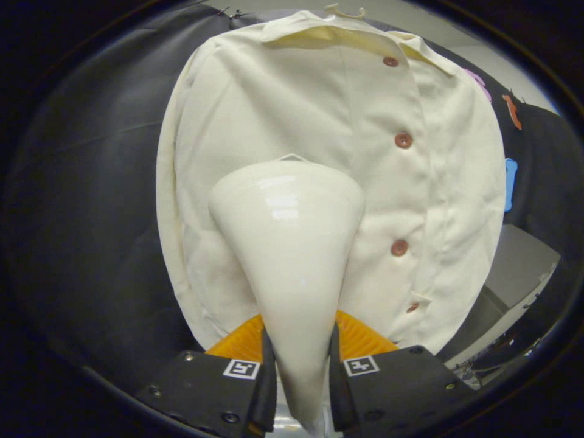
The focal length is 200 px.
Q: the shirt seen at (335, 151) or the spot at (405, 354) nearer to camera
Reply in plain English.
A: The spot at (405, 354) is nearer the lens.
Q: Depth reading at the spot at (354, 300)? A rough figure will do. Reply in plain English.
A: About 153mm.
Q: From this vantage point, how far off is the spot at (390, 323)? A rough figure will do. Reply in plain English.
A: Maybe 155mm.
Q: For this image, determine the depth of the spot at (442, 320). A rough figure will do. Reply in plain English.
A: I'd estimate 158mm.
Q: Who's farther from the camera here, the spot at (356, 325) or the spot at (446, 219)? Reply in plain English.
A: The spot at (446, 219), it's more distant.
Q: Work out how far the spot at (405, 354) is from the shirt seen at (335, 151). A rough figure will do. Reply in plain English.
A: 145mm or so.
